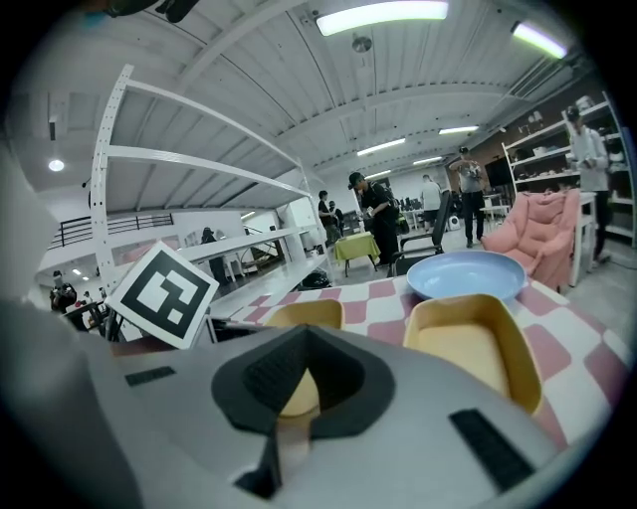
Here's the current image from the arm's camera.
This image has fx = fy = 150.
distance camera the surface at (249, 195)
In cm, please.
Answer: Around 123.8 cm.
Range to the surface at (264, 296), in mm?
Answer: 565 mm.
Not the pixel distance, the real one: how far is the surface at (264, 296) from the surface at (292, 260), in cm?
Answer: They're about 168.6 cm apart.
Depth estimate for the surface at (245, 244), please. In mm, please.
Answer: The depth is 749 mm.
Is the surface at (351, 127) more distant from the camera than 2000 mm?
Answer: Yes.
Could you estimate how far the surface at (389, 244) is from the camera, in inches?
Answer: Maybe 86.4 in.
